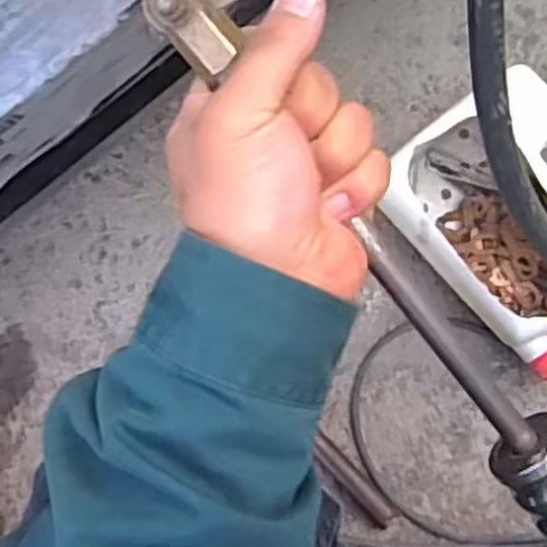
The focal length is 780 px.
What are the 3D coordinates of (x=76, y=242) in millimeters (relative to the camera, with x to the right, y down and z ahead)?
(-193, -31, 800)

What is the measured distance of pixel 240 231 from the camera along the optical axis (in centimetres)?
28.9

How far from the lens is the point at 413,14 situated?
0.751 meters

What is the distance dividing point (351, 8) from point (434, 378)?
37.3 centimetres

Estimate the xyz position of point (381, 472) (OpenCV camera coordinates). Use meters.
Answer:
(0.101, 0.183, 0.714)

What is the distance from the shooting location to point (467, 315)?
2.311 feet

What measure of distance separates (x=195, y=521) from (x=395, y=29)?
0.594 meters

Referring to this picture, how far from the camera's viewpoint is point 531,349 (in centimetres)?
64.5

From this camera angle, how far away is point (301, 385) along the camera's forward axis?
0.994ft

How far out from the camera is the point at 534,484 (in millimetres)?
356

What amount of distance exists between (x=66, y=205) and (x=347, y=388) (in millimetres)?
332

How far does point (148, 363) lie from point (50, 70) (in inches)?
5.29

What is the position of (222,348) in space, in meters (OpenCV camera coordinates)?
(-0.018, 0.027, 0.292)

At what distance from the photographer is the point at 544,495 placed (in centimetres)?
35.9

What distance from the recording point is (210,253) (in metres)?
0.294

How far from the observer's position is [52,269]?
0.802 metres
